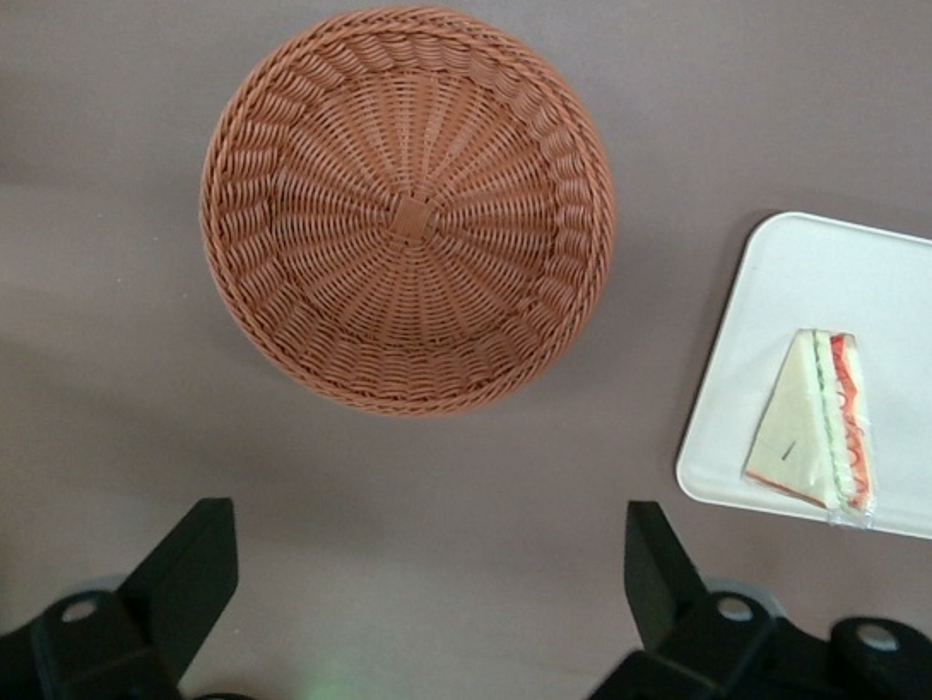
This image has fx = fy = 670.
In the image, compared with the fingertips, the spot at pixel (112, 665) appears lower.
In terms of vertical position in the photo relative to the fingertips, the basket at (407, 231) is further up.
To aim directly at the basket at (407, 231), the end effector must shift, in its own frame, up.
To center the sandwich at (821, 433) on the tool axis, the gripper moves 27.2 centimetres to the right and 10.7 centimetres down.
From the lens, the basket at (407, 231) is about 50.7 centimetres away.
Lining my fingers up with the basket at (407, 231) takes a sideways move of 4.5 centimetres to the left.
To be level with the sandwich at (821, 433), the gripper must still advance 32.7 centimetres.
